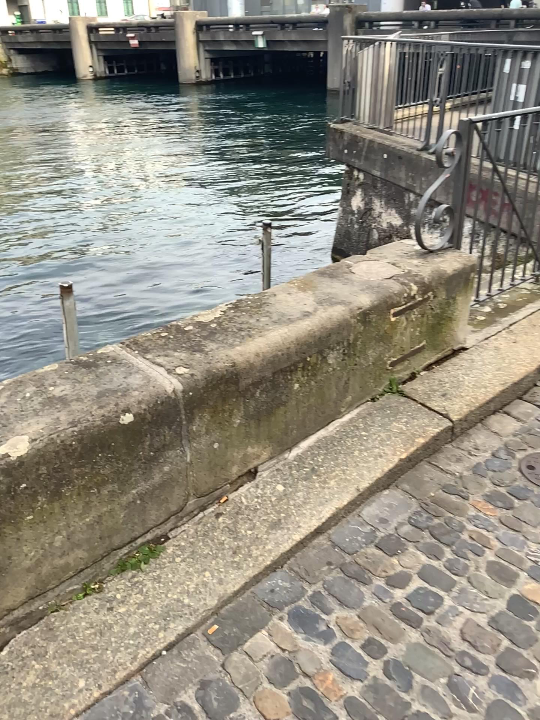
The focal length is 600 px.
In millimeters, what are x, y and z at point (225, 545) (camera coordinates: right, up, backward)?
(-143, -629, -1950)

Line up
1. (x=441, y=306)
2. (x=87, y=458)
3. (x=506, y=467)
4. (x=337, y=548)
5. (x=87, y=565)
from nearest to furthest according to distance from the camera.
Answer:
1. (x=87, y=458)
2. (x=87, y=565)
3. (x=337, y=548)
4. (x=506, y=467)
5. (x=441, y=306)

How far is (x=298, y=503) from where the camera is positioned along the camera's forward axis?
211cm

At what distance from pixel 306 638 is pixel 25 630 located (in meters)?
0.80

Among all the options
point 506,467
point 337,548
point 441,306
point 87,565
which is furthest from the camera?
point 441,306

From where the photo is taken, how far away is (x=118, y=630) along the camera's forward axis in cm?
172

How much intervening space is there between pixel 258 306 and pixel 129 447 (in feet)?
2.64

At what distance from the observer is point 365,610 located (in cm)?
176

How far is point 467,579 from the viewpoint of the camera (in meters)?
1.83

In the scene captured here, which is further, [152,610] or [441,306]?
[441,306]

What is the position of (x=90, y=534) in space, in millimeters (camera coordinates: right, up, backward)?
(-546, -556, -1830)

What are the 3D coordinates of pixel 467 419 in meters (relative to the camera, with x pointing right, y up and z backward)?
(0.81, -0.27, -2.44)

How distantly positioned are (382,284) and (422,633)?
1394 millimetres

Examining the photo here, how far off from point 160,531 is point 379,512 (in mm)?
765

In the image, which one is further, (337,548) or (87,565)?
(337,548)

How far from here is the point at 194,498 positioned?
210 centimetres

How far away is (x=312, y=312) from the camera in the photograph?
229 cm

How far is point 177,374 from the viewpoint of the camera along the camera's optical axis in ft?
6.15

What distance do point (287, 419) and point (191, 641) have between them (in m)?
0.84

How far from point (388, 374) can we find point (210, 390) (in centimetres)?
96

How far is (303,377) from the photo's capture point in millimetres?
2230

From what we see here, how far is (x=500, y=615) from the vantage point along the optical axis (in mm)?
1708

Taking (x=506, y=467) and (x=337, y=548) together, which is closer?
(x=337, y=548)
